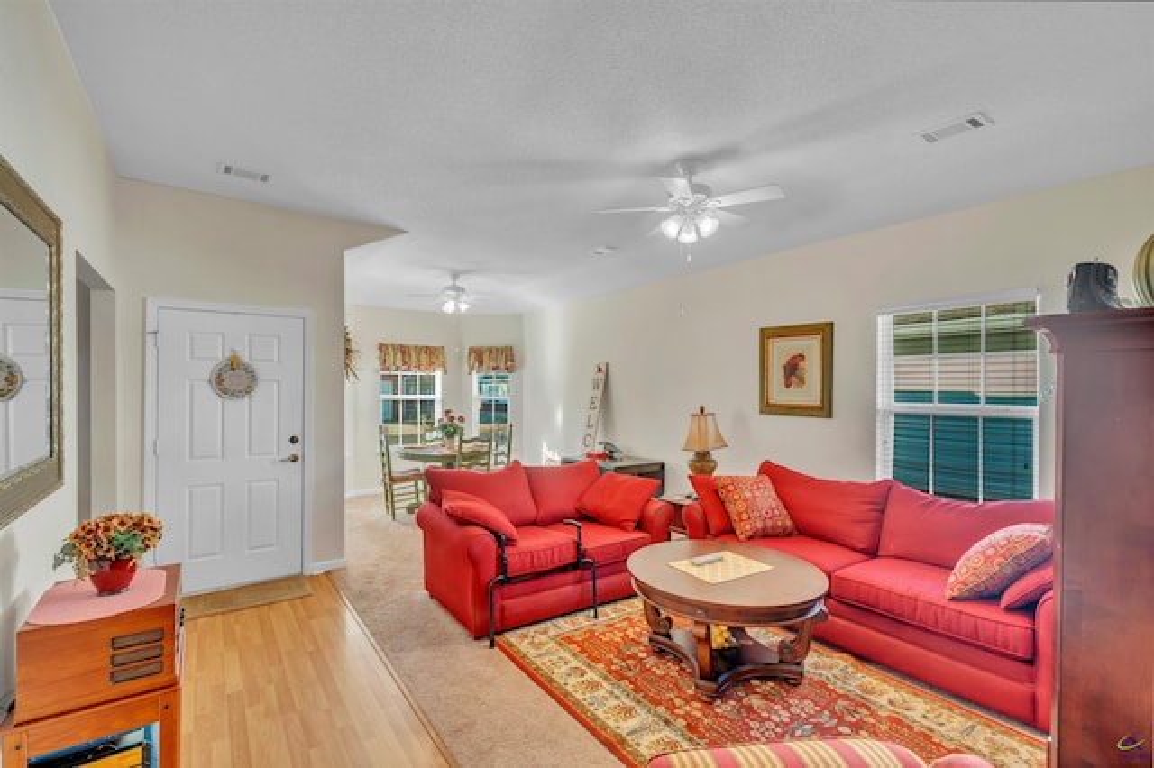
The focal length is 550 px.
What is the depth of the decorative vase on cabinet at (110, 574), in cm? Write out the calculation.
Endpoints: (89, 574), (136, 574)
Real size ≈ 15.8 cm
Apparent size = 136 − 89 = 47 px
Depth = focal length × real size / apparent size = 550 × 15.8 / 47 = 184.9 cm
